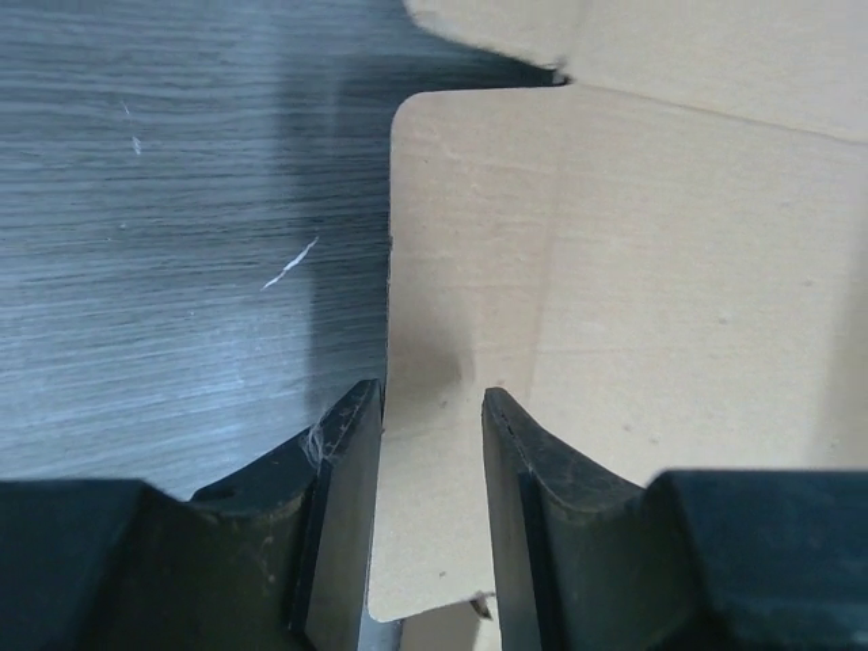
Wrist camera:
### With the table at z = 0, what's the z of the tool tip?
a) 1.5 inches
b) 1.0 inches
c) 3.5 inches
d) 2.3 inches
d)

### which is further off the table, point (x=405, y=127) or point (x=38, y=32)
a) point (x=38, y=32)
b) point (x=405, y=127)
b)

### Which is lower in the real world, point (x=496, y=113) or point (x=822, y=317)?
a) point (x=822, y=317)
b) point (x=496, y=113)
b)

